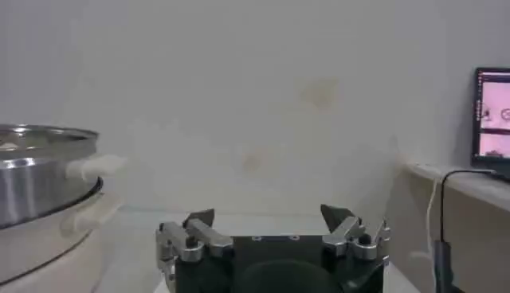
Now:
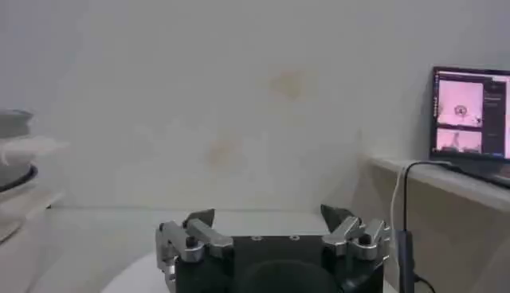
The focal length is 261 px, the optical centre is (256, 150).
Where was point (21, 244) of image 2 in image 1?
[93, 242]
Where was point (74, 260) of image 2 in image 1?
[130, 258]
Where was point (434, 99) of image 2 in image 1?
[477, 103]
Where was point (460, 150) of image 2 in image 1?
[506, 155]
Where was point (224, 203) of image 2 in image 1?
[259, 208]
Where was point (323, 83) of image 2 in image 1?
[355, 92]
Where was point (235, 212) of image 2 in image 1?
[269, 216]
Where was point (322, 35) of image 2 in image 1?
[353, 44]
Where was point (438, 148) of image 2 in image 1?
[481, 154]
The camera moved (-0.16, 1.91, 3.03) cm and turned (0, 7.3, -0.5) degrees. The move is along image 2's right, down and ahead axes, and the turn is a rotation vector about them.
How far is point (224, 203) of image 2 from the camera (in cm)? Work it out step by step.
Same point in image 1: (259, 208)
Lens distortion: small
Without the rotation = (259, 208) rotated by (0, -7.3, 0.5) degrees = (225, 208)
Shift in y = 208 − 203 = 5 px, too small to triangulate
Depth ≈ 63.4 cm
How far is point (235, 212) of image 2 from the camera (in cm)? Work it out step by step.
Same point in image 1: (269, 216)
Lens distortion: small
Without the rotation = (269, 216) rotated by (0, -7.3, 0.5) degrees = (235, 216)
Shift in y = 216 − 212 = 4 px, too small to triangulate
Depth ≈ 63.1 cm
